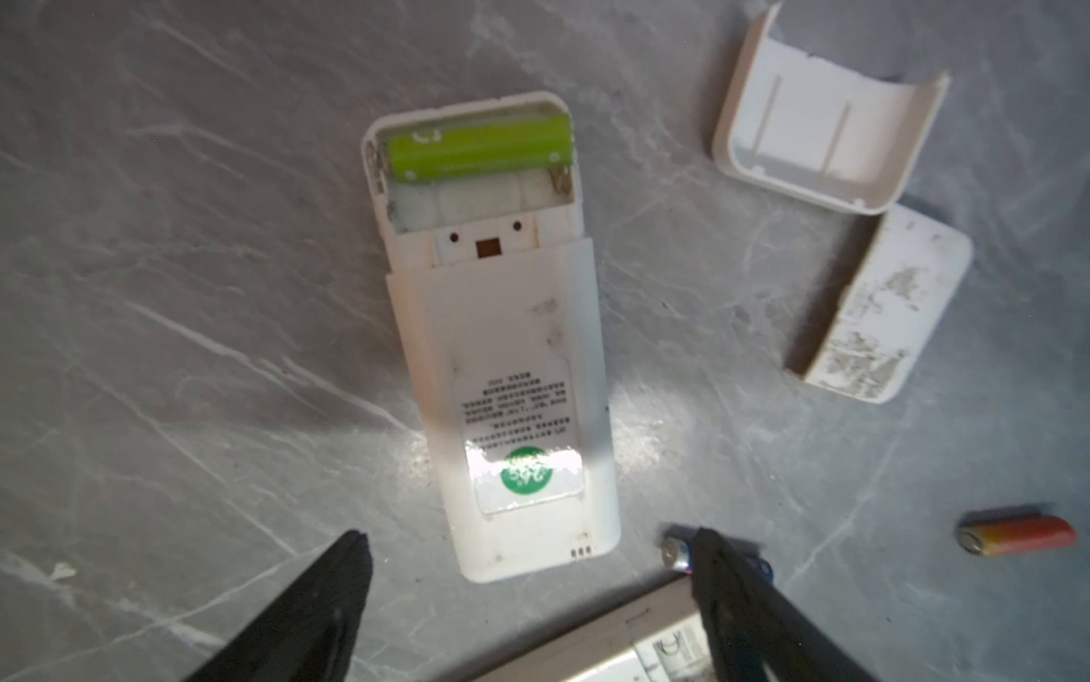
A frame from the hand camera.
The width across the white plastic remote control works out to 2.1 inches.
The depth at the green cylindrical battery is 3.6 inches.
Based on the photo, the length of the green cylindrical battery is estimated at 1.8 inches.
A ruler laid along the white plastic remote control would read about 5.0 inches.
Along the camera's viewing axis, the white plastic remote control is 4.0 inches out.
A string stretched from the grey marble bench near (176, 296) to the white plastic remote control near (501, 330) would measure 3.6 inches.
